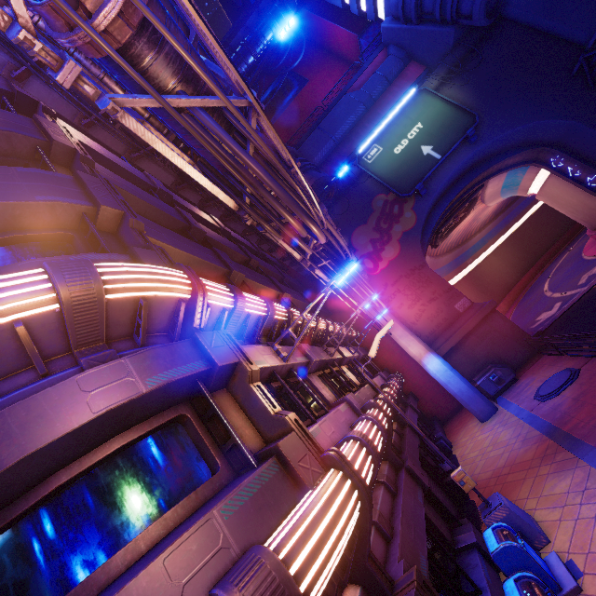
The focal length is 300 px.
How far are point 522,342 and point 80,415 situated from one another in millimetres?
22512

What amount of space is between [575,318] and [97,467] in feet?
81.3

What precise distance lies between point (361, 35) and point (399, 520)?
42747 mm

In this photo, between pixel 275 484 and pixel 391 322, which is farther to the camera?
pixel 391 322

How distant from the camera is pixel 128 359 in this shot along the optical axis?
14.0ft

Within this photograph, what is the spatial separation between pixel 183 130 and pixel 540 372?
19.0 meters

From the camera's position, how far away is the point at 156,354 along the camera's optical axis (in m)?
4.51

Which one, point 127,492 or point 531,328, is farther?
point 531,328

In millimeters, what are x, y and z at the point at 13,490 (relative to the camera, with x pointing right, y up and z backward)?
(-3202, -2164, -3354)

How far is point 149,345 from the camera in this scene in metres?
5.27

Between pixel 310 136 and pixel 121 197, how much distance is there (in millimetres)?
25532

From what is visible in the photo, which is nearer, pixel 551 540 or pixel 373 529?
pixel 373 529

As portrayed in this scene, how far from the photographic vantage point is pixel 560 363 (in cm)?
1444

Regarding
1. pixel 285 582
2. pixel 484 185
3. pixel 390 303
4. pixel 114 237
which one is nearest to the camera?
pixel 285 582

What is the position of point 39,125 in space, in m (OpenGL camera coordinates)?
(-6.95, 4.65, -8.02)

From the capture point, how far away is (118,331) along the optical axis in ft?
16.5

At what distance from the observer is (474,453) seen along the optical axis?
1385cm

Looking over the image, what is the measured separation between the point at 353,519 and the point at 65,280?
5.09 m

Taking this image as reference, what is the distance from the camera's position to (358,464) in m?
5.04

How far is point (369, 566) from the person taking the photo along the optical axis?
4.18m

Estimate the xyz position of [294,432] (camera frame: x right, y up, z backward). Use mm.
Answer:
(-52, -2141, -4742)

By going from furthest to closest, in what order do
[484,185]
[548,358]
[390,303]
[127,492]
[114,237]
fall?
[484,185] > [390,303] > [548,358] > [114,237] > [127,492]

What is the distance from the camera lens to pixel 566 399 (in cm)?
1141
